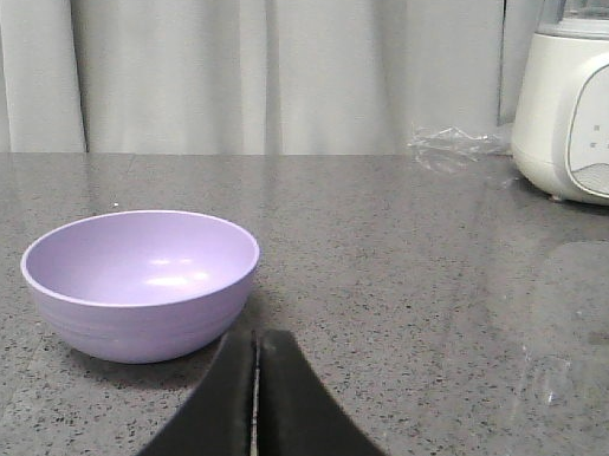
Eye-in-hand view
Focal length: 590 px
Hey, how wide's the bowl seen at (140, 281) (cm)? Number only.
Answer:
11.4
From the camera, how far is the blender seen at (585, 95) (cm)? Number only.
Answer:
55.0
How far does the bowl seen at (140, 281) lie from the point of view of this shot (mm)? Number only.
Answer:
390
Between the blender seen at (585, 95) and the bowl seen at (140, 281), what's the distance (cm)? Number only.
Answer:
44.4
